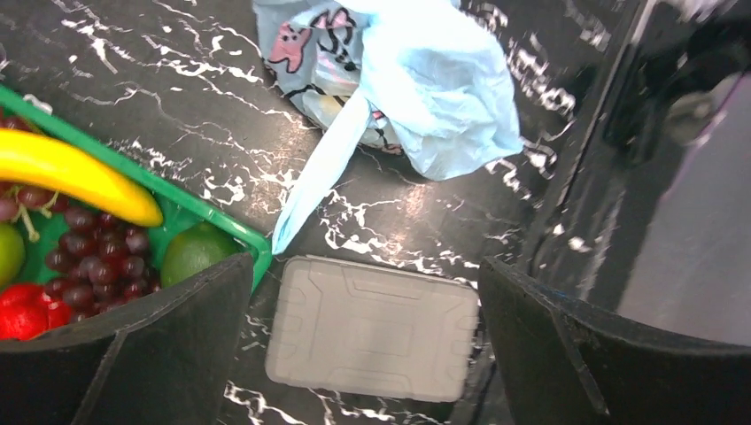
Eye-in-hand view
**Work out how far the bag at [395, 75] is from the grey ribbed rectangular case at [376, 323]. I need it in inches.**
8.8in

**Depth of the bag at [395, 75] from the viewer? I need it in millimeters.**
285mm

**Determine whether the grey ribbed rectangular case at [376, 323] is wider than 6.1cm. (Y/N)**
Y

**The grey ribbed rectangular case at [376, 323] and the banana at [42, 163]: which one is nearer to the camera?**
The banana

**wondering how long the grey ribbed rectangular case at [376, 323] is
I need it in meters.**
0.197m

